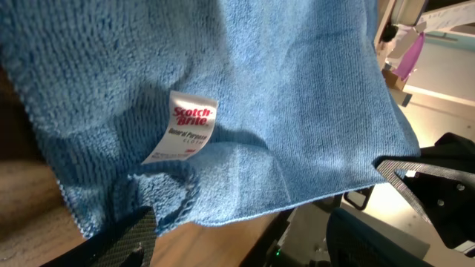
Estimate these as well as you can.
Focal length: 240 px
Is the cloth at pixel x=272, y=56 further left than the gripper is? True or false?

False.

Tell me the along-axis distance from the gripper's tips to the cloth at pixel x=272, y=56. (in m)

Approx. 0.111 meters.

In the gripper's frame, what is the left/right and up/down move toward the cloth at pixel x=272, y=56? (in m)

Right by 0.025 meters, up by 0.046 meters.

